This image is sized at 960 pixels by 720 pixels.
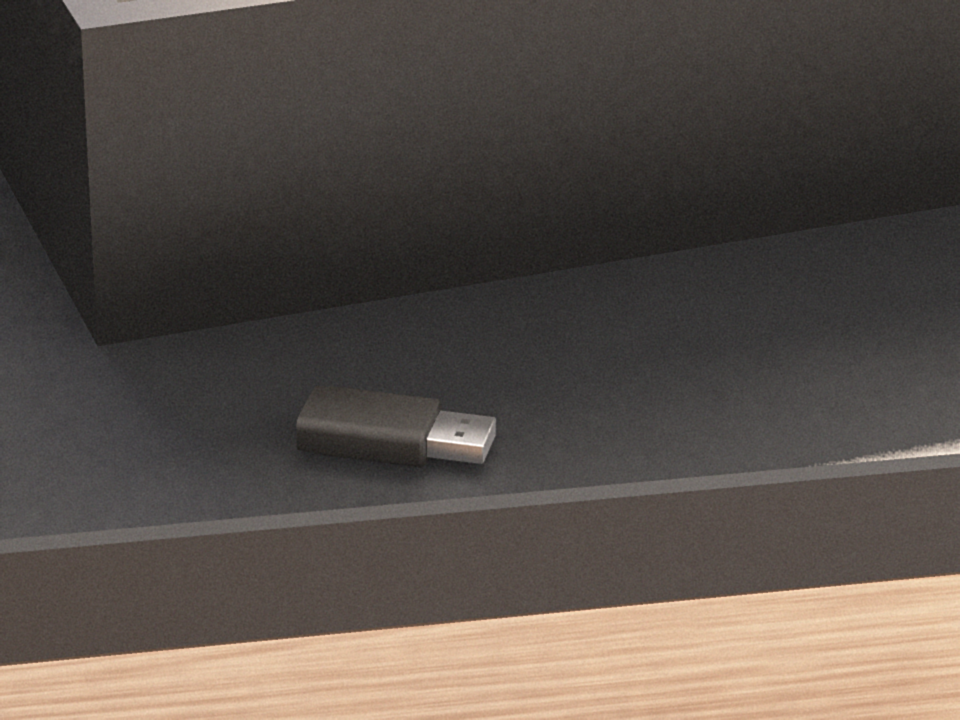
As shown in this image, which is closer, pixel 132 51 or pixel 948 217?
pixel 132 51

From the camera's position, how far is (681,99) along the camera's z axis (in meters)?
0.786

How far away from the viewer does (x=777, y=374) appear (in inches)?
29.75

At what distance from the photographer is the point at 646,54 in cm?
77.7

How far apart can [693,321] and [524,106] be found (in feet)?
0.197

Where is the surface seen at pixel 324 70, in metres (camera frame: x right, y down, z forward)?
(-0.033, -0.062, 0.751)

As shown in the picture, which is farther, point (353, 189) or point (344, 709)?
point (344, 709)

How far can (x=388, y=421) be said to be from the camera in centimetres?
72.0

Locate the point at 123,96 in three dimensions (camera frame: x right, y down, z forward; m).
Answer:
(-0.075, -0.055, 0.737)

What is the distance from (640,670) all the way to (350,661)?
16.2 cm

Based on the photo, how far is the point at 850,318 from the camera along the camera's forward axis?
77.8 centimetres

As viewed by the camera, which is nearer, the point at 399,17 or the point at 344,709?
the point at 399,17

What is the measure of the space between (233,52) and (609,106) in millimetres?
90

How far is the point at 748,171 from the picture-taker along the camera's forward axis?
0.801m

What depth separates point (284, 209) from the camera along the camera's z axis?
764mm

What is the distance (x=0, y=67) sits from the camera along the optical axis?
817 mm

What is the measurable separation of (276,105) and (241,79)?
1.0 cm
